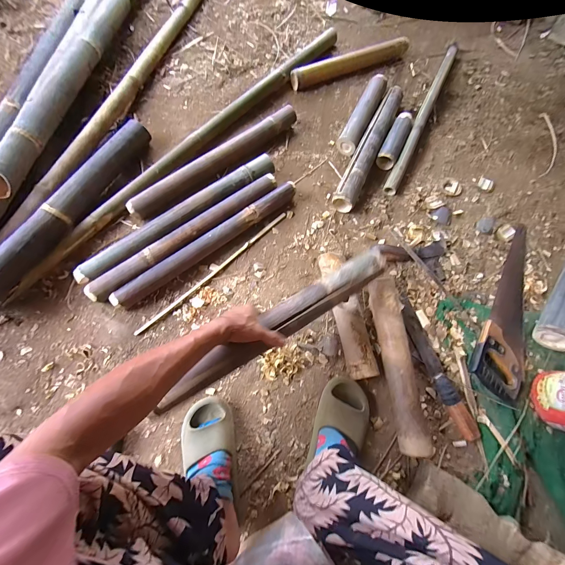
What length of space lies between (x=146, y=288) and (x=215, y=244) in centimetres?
20.2

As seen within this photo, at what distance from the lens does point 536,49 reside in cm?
103.1

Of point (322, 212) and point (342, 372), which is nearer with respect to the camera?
point (342, 372)

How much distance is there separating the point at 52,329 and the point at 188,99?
0.833 metres

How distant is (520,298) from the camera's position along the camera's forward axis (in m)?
0.719

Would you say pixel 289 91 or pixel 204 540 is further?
pixel 289 91

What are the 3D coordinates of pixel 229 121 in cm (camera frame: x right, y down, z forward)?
(-17.2, -52.3, 89.1)

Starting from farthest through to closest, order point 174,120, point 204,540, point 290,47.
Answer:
1. point 290,47
2. point 174,120
3. point 204,540

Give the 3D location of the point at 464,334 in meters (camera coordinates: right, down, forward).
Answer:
(0.449, 0.128, 0.676)

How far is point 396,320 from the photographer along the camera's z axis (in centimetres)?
63.7

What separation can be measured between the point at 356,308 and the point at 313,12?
1.272 m

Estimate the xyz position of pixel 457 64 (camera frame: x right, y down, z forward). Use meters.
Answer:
(0.661, -0.826, 1.038)

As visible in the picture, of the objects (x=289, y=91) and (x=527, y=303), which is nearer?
(x=527, y=303)

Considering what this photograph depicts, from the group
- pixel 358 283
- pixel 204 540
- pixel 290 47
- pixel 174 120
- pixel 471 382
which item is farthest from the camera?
pixel 290 47

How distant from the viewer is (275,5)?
1133 millimetres

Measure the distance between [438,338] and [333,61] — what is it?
976 mm

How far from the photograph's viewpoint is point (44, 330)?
682 mm

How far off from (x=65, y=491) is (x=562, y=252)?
3.725 ft

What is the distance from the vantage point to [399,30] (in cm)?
110.3

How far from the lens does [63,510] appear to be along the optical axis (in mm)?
218

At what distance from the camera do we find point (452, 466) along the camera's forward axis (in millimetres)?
595

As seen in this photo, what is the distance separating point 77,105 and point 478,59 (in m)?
1.470

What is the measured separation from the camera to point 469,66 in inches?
40.51
